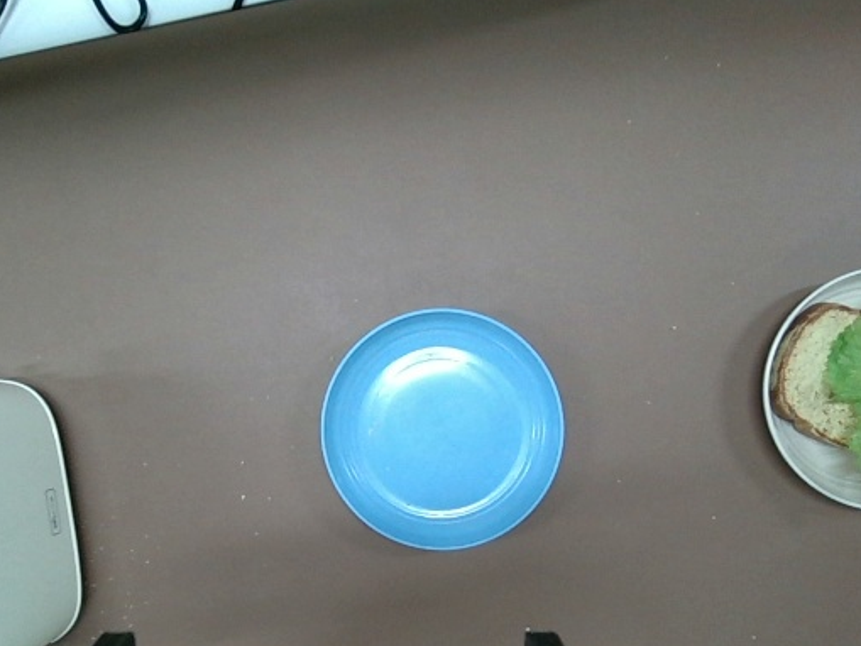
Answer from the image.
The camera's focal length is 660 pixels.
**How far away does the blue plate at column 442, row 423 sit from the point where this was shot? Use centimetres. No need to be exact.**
55

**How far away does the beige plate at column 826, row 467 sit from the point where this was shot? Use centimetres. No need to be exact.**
54

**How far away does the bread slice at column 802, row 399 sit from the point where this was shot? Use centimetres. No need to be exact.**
53

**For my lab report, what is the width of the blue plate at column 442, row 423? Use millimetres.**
199

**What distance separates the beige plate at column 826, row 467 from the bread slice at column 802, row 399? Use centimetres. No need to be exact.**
6

